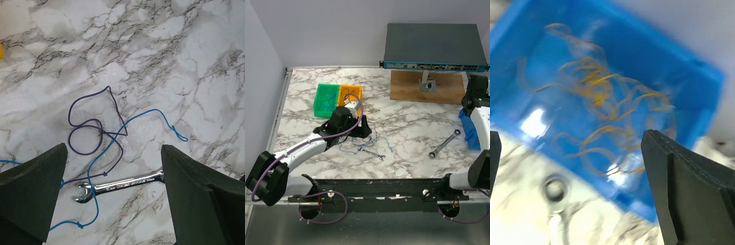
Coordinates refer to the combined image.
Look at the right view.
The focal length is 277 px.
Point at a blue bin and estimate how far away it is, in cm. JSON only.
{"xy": [635, 22], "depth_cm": 25.4}
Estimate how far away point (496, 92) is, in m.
0.315
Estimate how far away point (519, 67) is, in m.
0.335
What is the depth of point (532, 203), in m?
0.321
